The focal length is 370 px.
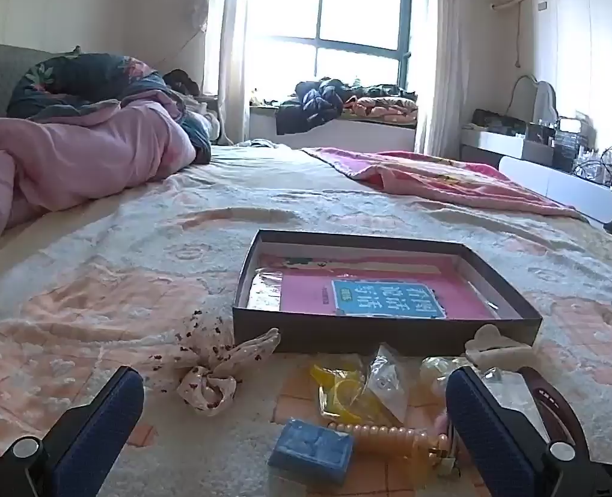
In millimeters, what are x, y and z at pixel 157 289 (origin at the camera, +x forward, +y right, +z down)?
(409, -175, 47)

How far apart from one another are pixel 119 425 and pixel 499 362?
0.297 m

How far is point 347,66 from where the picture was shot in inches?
129.89

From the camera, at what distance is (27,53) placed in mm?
1298

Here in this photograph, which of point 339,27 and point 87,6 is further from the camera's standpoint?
point 339,27

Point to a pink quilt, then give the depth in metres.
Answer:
(10, 158), 0.558 metres

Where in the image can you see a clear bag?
[347, 390]

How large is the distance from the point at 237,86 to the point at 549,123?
7.920ft

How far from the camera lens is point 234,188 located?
0.919 metres

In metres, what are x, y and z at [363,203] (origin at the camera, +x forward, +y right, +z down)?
(0.832, 0.130, -0.103)

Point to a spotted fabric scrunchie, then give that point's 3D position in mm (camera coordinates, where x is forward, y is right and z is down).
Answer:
[214,381], at (232, -61, 89)

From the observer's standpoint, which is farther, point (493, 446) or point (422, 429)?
point (422, 429)

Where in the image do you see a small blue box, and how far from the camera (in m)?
[312,450], 0.182 m

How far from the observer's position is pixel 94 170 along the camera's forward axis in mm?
723

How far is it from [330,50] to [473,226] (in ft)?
10.198

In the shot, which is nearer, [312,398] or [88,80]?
[312,398]

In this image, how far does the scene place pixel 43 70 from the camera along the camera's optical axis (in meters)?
0.905

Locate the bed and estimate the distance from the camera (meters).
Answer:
(148, 261), 0.486 meters

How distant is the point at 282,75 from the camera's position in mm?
3129

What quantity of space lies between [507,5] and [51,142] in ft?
11.910

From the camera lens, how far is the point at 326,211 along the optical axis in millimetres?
761

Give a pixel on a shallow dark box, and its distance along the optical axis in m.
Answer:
(386,330), 0.304 m

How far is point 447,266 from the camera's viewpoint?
1.719 ft
